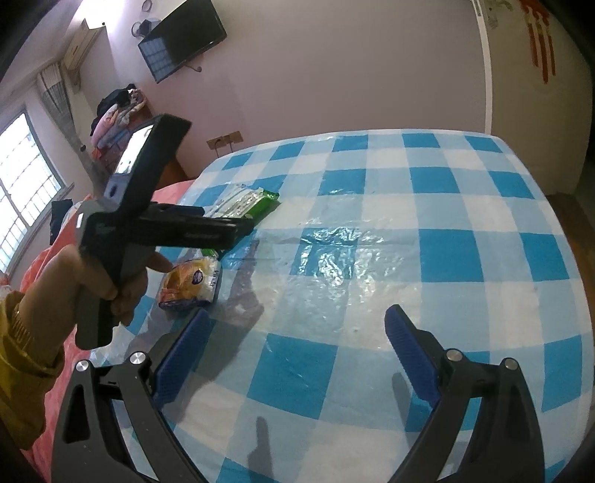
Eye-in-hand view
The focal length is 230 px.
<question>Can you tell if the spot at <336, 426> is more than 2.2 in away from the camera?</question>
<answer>yes</answer>
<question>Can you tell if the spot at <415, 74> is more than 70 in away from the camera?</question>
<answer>no</answer>
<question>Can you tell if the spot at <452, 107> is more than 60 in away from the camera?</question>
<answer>no</answer>
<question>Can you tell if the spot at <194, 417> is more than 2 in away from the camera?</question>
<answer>yes</answer>
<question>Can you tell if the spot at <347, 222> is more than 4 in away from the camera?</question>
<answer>yes</answer>
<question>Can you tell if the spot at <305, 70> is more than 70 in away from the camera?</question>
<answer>no</answer>
